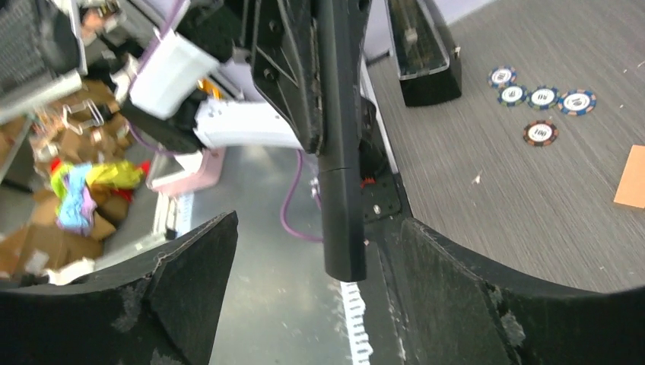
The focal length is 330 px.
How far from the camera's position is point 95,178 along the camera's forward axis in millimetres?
2209

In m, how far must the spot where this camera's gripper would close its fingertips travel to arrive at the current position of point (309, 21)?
0.102

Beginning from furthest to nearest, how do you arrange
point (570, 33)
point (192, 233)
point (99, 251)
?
point (99, 251)
point (570, 33)
point (192, 233)

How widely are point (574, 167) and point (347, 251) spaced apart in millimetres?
389

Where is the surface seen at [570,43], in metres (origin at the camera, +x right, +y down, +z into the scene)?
(0.361, -0.205, 0.477)

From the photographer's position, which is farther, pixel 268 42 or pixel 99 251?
pixel 99 251

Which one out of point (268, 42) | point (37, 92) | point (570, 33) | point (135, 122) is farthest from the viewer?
point (37, 92)

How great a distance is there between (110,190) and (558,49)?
2.605 m

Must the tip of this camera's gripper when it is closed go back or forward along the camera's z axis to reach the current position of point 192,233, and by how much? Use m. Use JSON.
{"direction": "back", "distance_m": 0.037}

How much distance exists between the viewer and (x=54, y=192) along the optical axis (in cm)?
235.0

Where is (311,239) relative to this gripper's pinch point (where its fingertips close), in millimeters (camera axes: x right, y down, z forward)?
(-18, 76, 394)

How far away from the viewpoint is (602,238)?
35.8 centimetres

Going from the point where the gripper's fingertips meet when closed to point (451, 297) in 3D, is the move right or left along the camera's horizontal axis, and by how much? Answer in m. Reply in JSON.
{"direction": "right", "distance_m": 0.037}

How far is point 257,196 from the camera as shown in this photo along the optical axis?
25.75 inches

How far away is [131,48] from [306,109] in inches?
24.56

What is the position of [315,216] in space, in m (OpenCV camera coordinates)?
(-0.016, 0.056, 0.562)

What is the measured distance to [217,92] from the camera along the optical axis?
2.355 ft

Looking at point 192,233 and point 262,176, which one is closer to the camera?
point 192,233

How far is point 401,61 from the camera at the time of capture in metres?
0.502

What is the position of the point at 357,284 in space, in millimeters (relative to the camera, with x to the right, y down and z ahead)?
(47, 145, 471)

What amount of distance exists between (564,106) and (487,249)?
8.80 inches

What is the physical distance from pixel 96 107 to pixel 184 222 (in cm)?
296.7

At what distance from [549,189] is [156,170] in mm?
806

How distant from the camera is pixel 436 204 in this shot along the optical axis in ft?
1.536

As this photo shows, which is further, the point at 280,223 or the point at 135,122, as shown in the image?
the point at 280,223

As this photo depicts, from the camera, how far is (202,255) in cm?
10.6

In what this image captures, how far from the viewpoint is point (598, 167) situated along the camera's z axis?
0.390 meters
